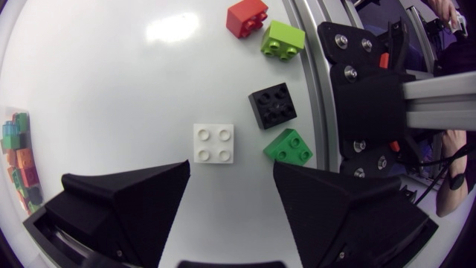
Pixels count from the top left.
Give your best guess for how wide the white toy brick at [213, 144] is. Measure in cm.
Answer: 3.1
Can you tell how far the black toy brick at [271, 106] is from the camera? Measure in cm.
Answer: 13.6
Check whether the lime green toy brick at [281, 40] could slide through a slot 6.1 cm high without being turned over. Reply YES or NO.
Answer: YES
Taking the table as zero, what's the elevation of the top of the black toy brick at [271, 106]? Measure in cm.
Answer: 2.2
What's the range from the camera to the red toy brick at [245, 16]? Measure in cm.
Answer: 11.9
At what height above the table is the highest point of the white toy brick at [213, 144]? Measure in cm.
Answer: 2.2
